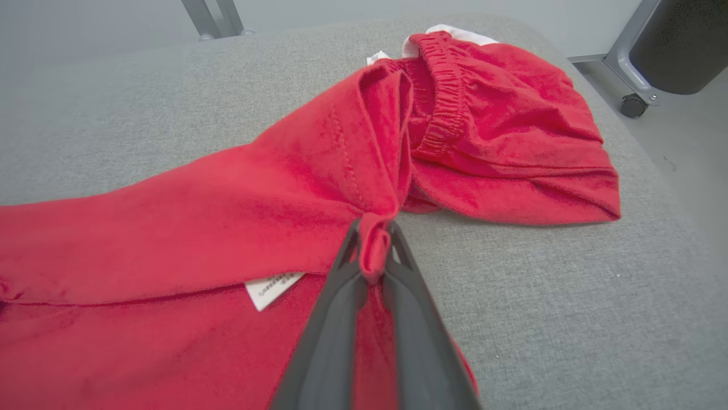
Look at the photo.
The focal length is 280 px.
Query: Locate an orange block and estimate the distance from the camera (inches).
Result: Not in view.
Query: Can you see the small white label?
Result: Yes.
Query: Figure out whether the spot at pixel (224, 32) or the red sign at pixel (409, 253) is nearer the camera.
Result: No red sign in view.
